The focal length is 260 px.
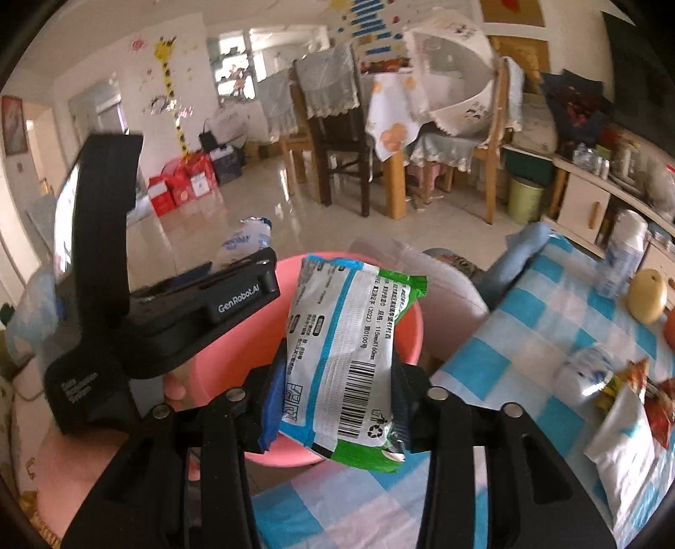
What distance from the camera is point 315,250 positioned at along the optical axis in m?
1.250

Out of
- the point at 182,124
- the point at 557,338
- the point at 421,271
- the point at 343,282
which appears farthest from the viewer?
the point at 182,124

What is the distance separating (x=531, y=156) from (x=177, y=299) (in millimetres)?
1519

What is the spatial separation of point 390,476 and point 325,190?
61.39 inches

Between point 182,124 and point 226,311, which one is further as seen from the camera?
point 182,124

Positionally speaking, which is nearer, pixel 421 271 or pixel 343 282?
pixel 343 282

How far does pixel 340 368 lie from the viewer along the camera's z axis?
0.098 m

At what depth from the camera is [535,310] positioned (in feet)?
0.818

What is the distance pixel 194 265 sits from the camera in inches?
52.97

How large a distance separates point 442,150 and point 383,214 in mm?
491

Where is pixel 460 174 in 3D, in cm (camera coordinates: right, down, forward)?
(84.2, -73.5, 156.8)

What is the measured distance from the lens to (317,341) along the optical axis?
104 millimetres

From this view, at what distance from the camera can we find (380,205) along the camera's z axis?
59.16 inches

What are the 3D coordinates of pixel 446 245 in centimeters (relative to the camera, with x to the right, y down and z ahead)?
(49.2, -15.6, 112.6)

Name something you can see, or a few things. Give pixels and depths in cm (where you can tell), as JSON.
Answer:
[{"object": "small bottle", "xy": [620, 262]}, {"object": "pear", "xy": [648, 295]}, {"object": "green bin", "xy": [525, 198], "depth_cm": 109.1}]

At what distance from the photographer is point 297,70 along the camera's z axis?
101.3cm

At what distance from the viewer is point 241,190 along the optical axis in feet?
7.427

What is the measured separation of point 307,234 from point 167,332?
134.0 cm
